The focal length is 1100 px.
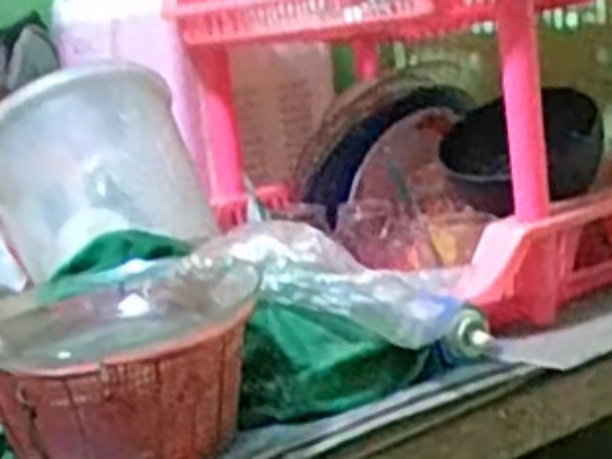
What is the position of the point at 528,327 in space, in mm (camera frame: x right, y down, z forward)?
(185, 82, 929)

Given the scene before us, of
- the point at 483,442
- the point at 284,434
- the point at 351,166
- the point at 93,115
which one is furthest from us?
the point at 351,166

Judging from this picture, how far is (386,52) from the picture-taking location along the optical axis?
1.304 metres

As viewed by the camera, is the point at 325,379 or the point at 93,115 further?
the point at 93,115

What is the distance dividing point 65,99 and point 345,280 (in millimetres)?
351

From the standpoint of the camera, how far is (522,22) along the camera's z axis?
2.822 feet

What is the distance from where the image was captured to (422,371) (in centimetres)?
81.8

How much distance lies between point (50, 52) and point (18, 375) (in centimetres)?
73.5

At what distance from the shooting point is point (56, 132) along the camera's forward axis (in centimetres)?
97.9

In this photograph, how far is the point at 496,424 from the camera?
0.841 meters

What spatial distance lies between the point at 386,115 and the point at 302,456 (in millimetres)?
499

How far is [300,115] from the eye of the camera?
125.4 cm

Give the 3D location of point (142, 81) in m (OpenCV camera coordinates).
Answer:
(-0.150, -0.136, 1.007)

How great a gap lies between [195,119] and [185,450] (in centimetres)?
54.1

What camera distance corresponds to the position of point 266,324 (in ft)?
2.592

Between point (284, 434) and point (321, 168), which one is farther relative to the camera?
point (321, 168)

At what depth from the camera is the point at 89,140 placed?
100.3 cm

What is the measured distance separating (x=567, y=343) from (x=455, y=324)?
0.111 metres

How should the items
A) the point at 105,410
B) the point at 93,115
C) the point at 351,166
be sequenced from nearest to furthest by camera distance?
the point at 105,410, the point at 93,115, the point at 351,166

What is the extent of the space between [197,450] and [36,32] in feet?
2.445

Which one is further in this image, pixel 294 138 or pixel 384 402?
pixel 294 138

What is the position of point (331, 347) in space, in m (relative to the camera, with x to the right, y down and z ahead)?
(0.019, 0.088, 0.822)

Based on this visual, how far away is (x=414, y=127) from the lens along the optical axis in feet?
3.610
